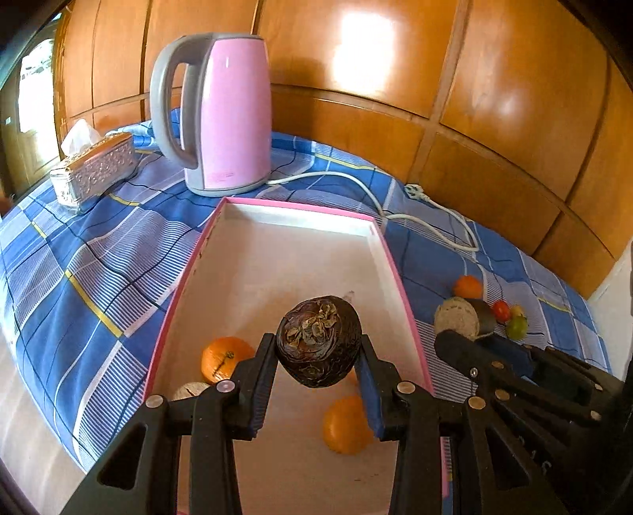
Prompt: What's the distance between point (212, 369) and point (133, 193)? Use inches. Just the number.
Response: 14.3

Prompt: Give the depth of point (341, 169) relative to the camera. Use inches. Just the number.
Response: 17.2

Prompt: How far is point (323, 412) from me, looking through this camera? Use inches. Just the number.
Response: 5.8

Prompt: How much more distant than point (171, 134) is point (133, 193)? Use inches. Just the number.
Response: 4.0

